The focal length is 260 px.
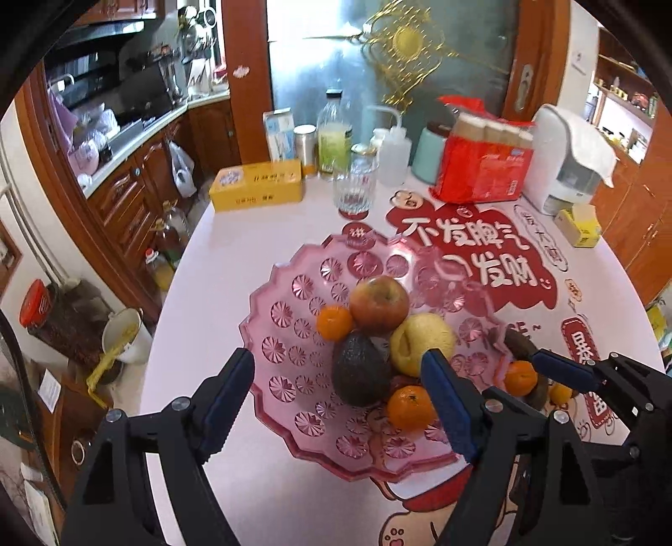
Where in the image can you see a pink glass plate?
(286,336)

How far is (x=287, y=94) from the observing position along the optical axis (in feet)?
1.518

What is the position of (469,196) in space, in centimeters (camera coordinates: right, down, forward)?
(28.7, -18.8, 47.4)

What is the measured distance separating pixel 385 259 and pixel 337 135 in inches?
11.58

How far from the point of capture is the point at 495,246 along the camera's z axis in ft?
1.378

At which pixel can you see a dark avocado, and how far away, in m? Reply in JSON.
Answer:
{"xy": [360, 370], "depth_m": 0.228}

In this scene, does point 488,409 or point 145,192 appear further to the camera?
point 145,192

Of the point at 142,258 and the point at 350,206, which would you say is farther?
the point at 142,258

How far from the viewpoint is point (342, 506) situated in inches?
7.41

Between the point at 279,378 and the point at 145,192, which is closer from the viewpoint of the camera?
the point at 279,378

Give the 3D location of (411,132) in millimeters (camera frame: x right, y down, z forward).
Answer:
(192, -377, 541)

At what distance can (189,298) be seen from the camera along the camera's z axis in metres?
0.340

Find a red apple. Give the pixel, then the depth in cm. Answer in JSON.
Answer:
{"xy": [379, 305], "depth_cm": 26.8}

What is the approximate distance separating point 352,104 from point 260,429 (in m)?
0.643

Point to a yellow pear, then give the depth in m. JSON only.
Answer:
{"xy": [420, 342], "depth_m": 0.231}

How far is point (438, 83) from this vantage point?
0.439 m

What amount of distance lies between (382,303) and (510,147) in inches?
18.74

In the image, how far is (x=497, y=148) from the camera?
397 mm

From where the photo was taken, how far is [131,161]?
900 millimetres

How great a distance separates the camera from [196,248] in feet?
1.331

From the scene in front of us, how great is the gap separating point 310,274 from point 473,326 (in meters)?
0.203
